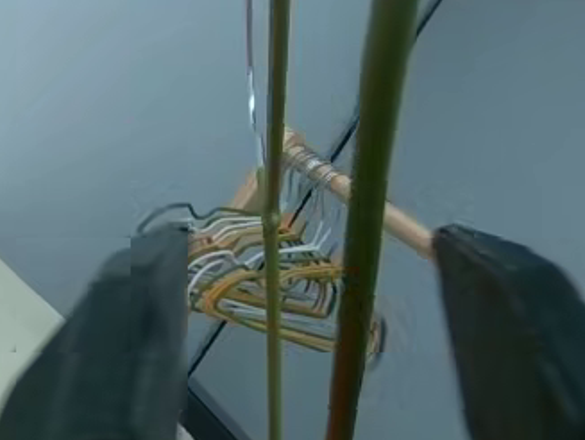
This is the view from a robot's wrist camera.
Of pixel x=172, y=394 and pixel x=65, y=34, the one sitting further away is pixel x=65, y=34.
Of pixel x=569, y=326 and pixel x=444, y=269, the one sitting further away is pixel x=444, y=269.
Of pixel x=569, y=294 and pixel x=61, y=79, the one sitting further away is pixel x=61, y=79.
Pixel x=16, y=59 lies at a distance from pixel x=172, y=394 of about 77.7 cm.
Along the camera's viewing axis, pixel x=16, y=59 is 76.7 cm out.
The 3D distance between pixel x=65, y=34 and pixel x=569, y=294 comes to 81.0 cm.
